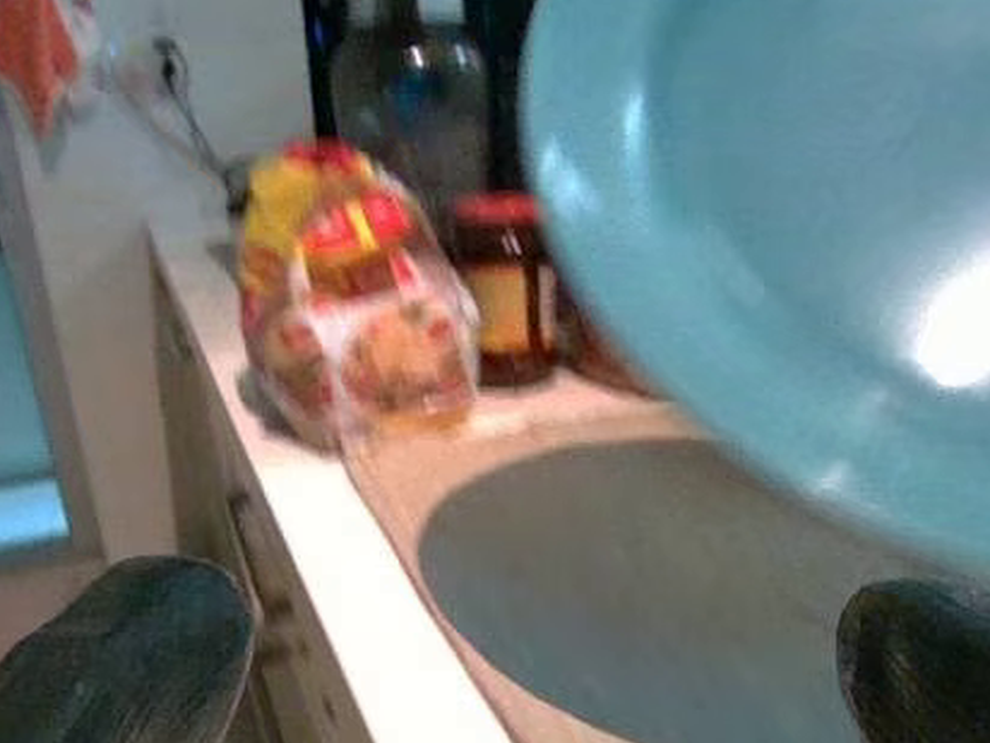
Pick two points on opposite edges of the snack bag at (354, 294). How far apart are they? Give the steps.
True span ≈ 15.0 cm
Endpoints: (327, 144), (379, 430)
Apparent span = √((379 - 327)² + (430 - 144)²) = 291 px
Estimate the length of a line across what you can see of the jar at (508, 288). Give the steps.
True span ≈ 10.7 cm
Endpoints: (490, 194), (528, 383)
Apparent span = √((528 - 490)² + (383 - 194)²) = 193 px
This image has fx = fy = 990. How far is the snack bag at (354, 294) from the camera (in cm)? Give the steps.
Depth = focal length · true span / apparent span = 990 · 15.0 / 291 = 51.0 cm
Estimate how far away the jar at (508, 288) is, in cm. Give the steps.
Depth = focal length · true span / apparent span = 990 · 10.7 / 193 = 54.9 cm
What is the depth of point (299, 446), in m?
0.50
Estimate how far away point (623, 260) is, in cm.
22.0
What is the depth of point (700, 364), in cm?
21.1
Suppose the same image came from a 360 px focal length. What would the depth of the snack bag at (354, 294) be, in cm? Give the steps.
Depth = focal length · true span / apparent span = 360 · 15.0 / 291 = 18.6 cm
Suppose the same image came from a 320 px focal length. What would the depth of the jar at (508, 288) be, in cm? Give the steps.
Depth = focal length · true span / apparent span = 320 · 10.7 / 193 = 17.7 cm
